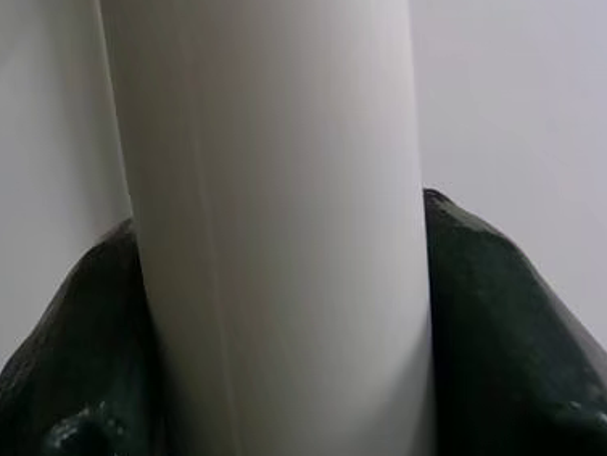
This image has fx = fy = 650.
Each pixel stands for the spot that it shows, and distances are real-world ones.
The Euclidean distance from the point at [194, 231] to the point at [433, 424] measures 3.2 centimeters.
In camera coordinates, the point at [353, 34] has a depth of 6.2 centimeters.
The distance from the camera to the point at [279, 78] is 5.9 centimeters.
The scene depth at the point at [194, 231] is 6.4 centimeters.
